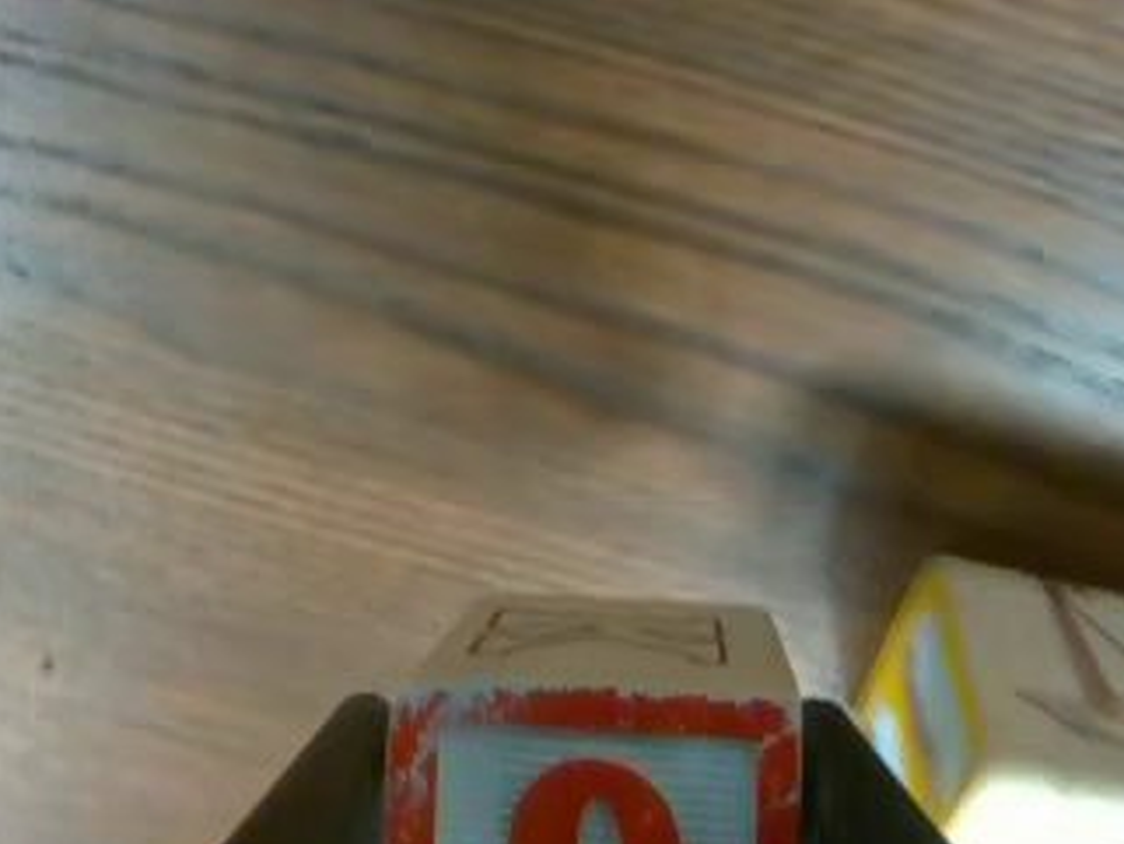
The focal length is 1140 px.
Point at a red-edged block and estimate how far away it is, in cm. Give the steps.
Pixel: (590, 754)
Edges: (390, 787), (796, 787)
Apparent size = 796 − 390 = 406 px
Real size ≈ 2.7 cm
Distance from the camera = focal length × real size ÷ apparent size = 1140 × 2.7 ÷ 406 = 7.6 cm
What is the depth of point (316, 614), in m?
0.140
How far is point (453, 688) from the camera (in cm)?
7.7
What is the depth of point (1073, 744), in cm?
10.2
